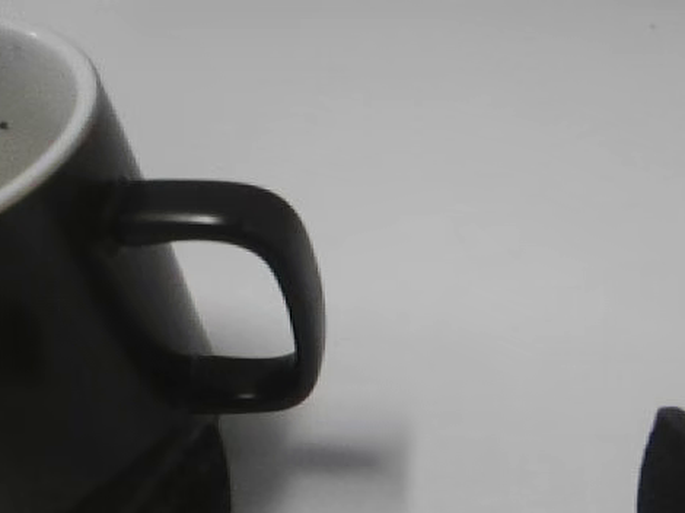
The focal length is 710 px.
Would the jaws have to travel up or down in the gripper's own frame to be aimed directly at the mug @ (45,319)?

Up.

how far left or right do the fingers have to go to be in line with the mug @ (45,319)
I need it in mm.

Left by 62 mm.

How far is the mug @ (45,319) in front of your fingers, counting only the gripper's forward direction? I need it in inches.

0.2 in.

